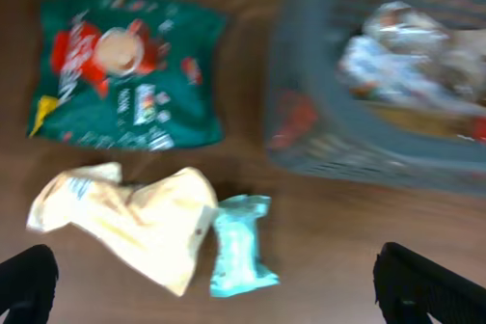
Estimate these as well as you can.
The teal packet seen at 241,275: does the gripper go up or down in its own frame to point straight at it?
down

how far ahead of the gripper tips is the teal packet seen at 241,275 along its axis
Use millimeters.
193

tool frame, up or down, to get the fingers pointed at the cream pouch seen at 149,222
down

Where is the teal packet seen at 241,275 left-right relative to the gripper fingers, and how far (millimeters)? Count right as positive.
+17

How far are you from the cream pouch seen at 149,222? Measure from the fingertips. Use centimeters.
29.5

